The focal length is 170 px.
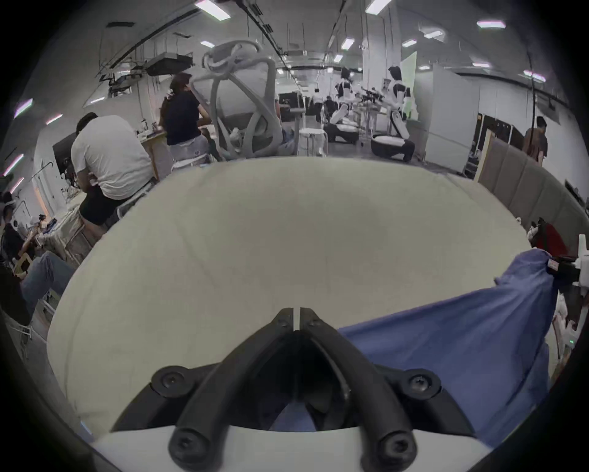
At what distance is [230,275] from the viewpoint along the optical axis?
0.308 meters

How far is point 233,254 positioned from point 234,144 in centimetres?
81.9

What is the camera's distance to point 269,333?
0.081 metres

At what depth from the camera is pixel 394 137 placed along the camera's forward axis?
2179 millimetres

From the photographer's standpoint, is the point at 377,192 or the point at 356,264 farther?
the point at 377,192

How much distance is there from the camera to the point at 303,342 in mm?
86

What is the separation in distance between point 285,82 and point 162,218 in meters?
7.205

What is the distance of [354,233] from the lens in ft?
1.251

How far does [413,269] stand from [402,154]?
107.42 inches

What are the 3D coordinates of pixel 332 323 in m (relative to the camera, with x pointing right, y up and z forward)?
(0.056, -0.130, 0.236)

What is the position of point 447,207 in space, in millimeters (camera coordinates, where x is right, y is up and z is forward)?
(548, 105, 467)

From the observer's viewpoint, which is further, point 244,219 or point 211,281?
point 244,219

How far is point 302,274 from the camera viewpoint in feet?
1.006

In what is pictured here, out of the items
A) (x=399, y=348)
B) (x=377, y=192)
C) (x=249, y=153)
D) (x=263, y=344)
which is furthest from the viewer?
(x=249, y=153)

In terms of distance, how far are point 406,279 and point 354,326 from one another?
0.506 feet

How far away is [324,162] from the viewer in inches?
29.35

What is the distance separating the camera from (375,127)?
2.818 m

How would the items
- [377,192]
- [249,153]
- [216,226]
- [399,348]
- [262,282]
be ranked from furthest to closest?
[249,153]
[377,192]
[216,226]
[262,282]
[399,348]

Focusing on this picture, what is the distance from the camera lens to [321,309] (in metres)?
0.255

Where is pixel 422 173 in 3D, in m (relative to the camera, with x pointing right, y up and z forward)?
(0.649, 0.323, 0.701)

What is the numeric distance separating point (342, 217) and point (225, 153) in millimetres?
924

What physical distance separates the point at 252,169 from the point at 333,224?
490mm

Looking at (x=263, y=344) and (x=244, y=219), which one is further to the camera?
(x=244, y=219)
